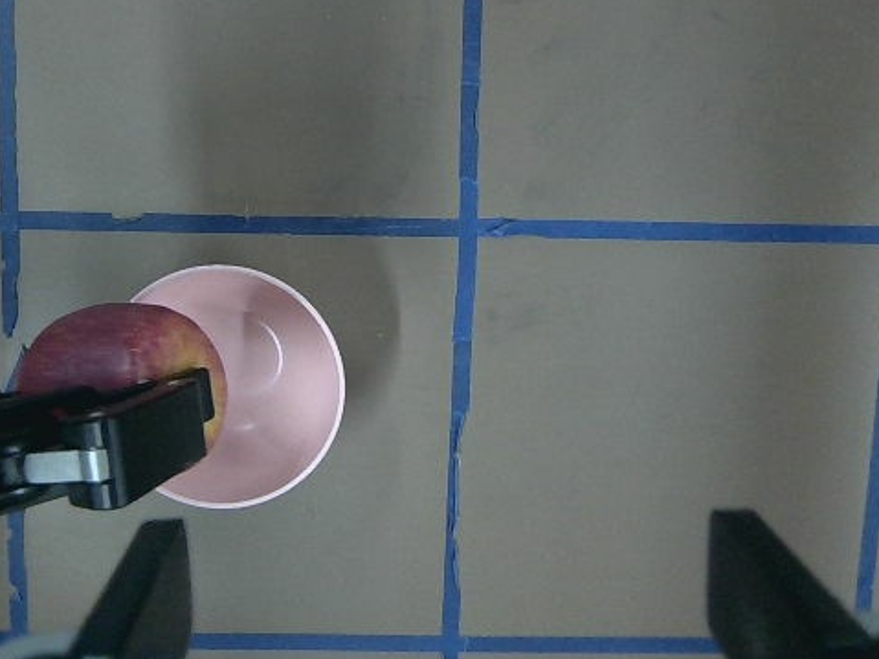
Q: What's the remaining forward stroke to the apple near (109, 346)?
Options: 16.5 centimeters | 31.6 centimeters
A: 16.5 centimeters
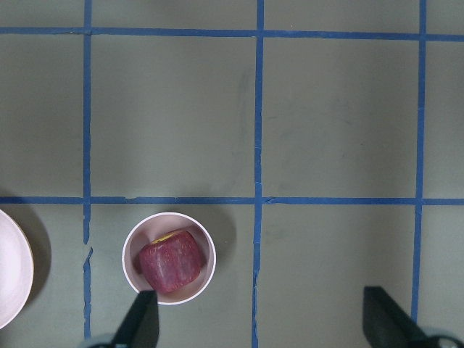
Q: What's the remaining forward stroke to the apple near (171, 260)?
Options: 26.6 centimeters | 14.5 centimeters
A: 26.6 centimeters
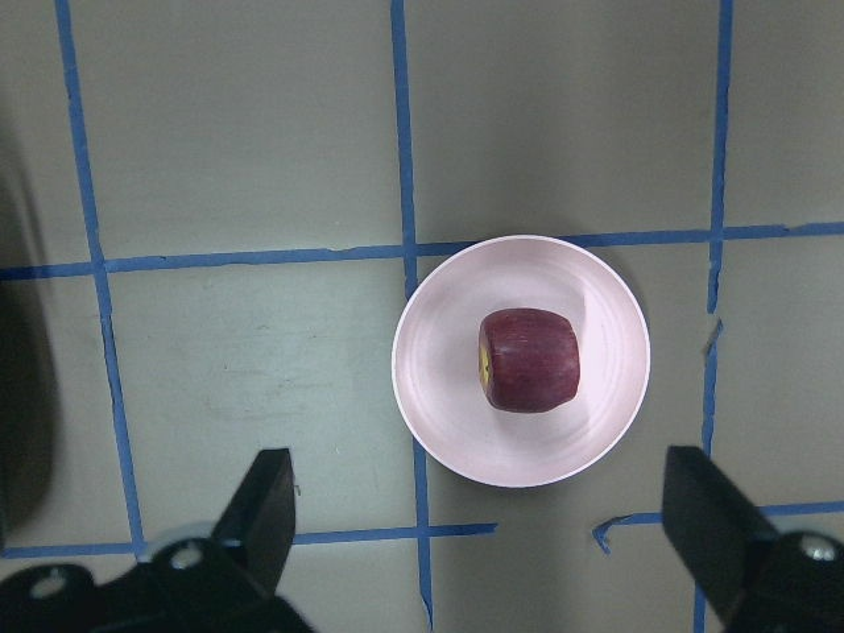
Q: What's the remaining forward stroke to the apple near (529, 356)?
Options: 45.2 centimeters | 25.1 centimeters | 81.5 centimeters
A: 25.1 centimeters
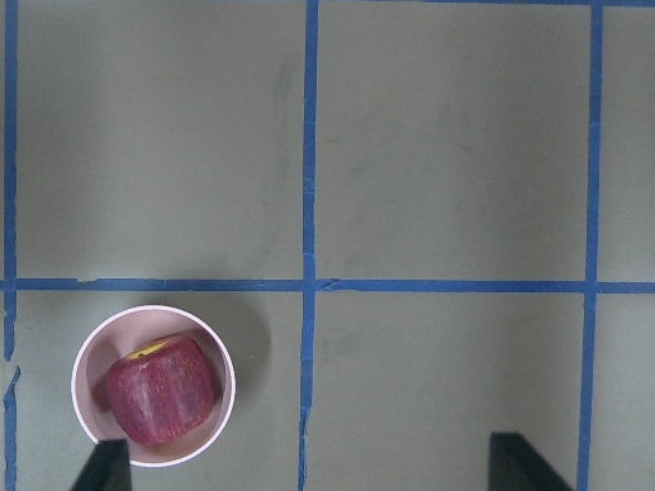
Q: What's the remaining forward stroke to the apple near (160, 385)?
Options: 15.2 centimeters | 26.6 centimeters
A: 26.6 centimeters
